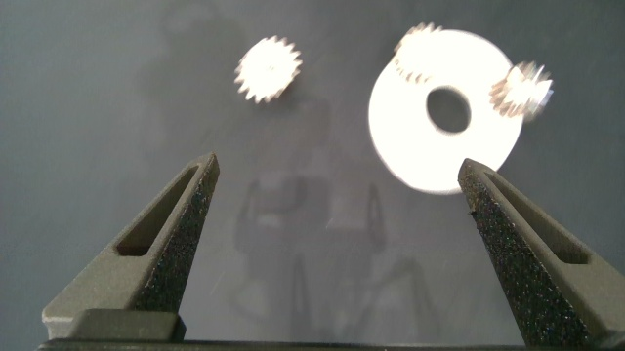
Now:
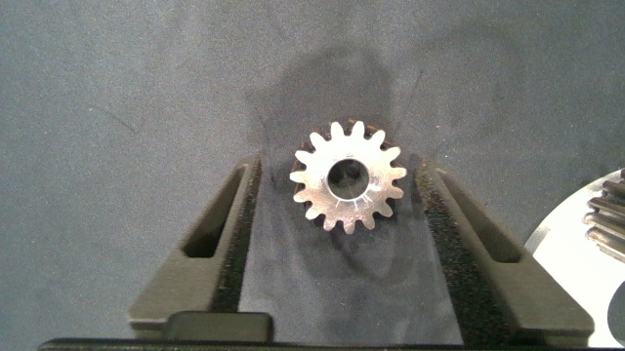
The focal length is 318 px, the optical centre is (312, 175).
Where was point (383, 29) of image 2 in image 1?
[267, 16]
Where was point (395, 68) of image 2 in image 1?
[277, 32]
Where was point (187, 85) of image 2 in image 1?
[180, 60]
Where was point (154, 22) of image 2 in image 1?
[159, 35]
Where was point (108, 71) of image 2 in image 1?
[139, 62]
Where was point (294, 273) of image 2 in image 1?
[255, 147]
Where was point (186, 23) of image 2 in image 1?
[175, 33]
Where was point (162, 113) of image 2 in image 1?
[169, 76]
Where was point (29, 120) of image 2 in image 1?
[100, 95]
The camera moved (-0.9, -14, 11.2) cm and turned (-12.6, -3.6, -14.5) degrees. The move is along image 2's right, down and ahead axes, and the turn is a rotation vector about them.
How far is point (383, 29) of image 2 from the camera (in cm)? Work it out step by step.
Same point in image 1: (267, 16)
Lens distortion: small
Corrected for the turn = (267, 16) rotated by (12.6, 3.6, 14.5) degrees = (339, -88)
Disparity in y = -88 − 29 = -117 px
Pixels from centre = -88 − 175 = -263 px
Depth = (focal length × move down − pixels from centre × move ahead) / disparity = (318 × (-14) − (-263) × 11.2) / (-117) = (-4452 − (-2945.6)) / (-117) = -1506.4 / (-117) = 12.9 cm
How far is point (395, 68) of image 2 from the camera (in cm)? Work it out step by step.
Same point in image 1: (277, 32)
Lens distortion: small
Corrected for the turn = (277, 32) rotated by (12.6, 3.6, 14.5) degrees = (345, -64)
Disparity in y = -64 − 68 = -132 px
Pixels from centre = -64 − 175 = -239 px
Depth = (focal length × move down − pixels from centre × move ahead) / disparity = (318 × (-14) − (-239) × 11.2) / (-132) = (-4452 − (-2676.8)) / (-132) = -1775.2 / (-132) = 13.4 cm
